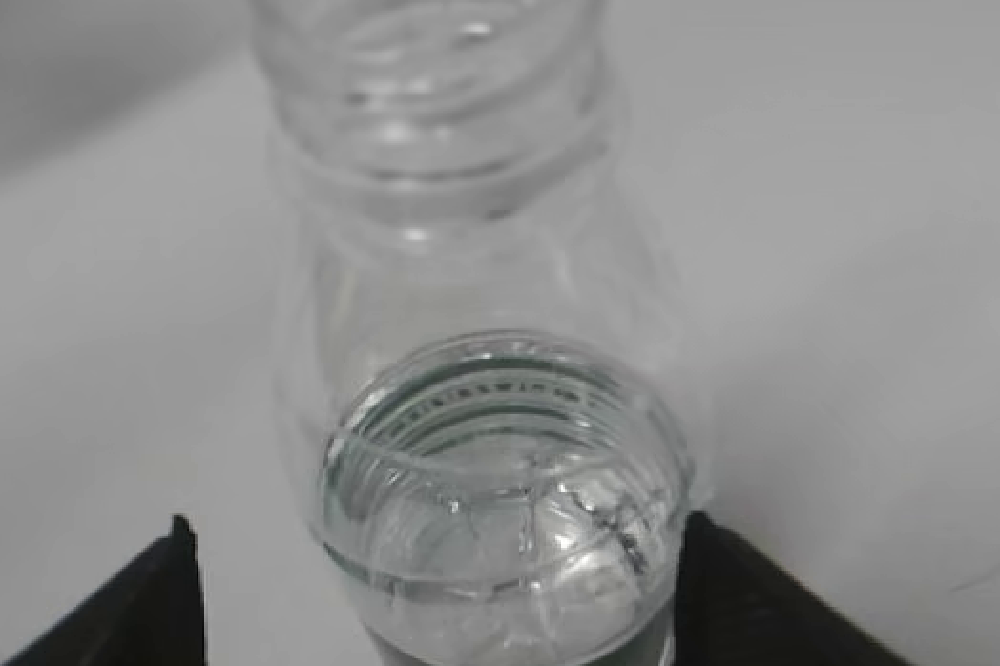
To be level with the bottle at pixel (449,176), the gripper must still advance 21 cm.
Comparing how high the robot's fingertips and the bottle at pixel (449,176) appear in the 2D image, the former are lower.
